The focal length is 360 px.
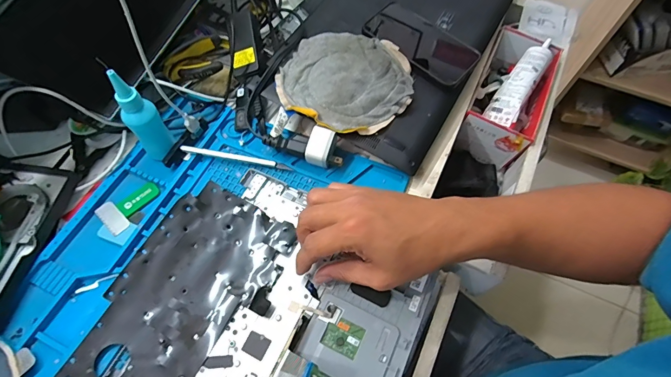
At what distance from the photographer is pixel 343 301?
351 millimetres

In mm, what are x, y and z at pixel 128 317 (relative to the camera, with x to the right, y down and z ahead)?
(-194, 121, 337)

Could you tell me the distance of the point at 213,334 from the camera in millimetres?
336

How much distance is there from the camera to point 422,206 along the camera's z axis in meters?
0.306

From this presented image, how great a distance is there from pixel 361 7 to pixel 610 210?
0.391m

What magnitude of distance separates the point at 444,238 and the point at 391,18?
344 millimetres

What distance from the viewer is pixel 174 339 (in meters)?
0.333

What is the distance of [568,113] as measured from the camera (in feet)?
3.636

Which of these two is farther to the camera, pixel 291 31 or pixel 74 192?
pixel 291 31

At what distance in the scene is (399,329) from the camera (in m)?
0.339

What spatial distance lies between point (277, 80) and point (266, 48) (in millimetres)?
81

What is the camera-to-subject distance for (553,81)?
502mm

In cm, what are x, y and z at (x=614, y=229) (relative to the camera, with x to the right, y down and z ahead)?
(24.1, 3.5, 31.1)

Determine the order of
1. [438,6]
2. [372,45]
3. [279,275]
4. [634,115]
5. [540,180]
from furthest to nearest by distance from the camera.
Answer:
[540,180]
[634,115]
[438,6]
[372,45]
[279,275]

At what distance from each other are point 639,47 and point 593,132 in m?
0.350

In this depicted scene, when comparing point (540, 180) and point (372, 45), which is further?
point (540, 180)

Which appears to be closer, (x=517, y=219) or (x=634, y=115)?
(x=517, y=219)

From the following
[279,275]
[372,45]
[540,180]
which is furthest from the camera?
[540,180]

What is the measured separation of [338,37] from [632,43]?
85.0 cm

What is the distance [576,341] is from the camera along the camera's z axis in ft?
3.336

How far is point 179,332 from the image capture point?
0.336 metres

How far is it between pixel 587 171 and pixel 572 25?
90.3 centimetres

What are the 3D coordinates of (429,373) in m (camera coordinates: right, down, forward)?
(0.091, 0.180, 0.349)
